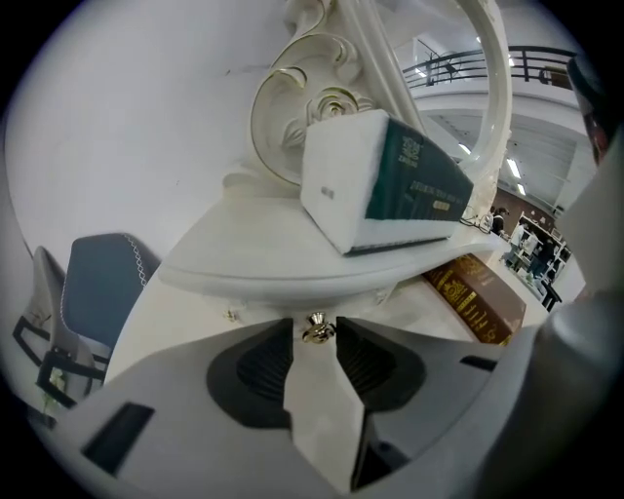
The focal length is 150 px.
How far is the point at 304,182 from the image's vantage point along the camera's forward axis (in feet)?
0.440

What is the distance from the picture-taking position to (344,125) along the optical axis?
2.63 inches

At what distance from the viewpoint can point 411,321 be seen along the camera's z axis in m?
0.155

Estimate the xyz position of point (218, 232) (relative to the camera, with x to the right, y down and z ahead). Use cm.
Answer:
(-6.8, -1.1, 9.8)

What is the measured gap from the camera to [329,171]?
89 mm

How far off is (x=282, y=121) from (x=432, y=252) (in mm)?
197

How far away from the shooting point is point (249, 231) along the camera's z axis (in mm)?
103

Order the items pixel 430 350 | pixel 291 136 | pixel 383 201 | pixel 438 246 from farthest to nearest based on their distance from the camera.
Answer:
1. pixel 291 136
2. pixel 438 246
3. pixel 383 201
4. pixel 430 350

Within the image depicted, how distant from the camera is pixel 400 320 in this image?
15.7cm

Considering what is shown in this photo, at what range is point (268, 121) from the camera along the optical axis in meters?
0.119

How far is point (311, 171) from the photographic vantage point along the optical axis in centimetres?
11.5

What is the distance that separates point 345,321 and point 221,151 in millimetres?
242

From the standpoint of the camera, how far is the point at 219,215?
12.3 cm

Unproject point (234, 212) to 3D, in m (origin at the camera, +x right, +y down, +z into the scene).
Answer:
(-0.073, -0.034, 0.130)

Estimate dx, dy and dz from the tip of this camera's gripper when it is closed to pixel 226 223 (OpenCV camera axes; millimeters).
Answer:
(-77, -73, 1)

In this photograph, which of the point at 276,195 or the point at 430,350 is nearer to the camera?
the point at 430,350

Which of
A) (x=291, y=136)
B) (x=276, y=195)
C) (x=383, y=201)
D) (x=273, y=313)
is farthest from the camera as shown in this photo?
(x=276, y=195)

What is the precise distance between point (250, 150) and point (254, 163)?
1.8cm

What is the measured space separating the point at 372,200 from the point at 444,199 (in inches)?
3.15

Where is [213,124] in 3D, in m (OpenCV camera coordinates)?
(-0.128, -0.163, 0.138)

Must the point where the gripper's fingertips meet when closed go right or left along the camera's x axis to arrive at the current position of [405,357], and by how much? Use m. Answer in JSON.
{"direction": "right", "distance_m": 0.029}

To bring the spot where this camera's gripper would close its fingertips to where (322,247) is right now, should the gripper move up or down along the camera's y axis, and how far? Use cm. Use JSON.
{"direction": "up", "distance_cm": 5.4}

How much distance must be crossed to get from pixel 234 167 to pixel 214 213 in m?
0.074

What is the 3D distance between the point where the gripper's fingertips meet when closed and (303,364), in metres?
0.055

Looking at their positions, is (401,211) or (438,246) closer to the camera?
(401,211)

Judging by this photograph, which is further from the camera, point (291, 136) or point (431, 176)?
point (291, 136)

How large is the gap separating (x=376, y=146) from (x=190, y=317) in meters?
0.222
